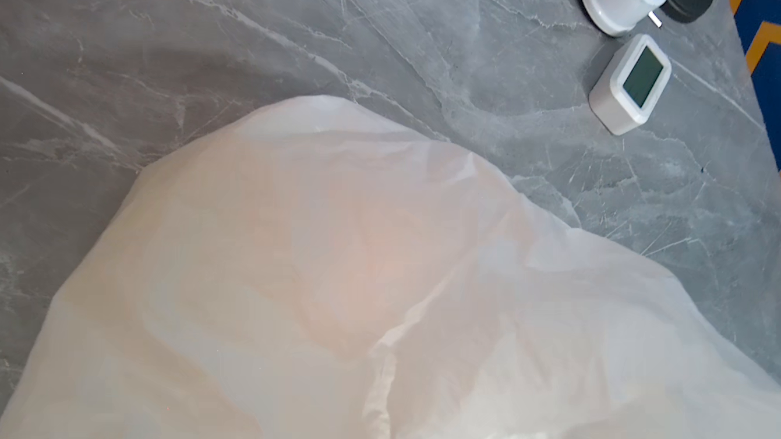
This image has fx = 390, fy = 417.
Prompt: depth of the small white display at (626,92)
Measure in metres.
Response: 0.373 metres

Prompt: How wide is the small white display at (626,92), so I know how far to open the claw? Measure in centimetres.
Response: 6.0 centimetres

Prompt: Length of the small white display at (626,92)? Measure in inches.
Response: 3.7 inches

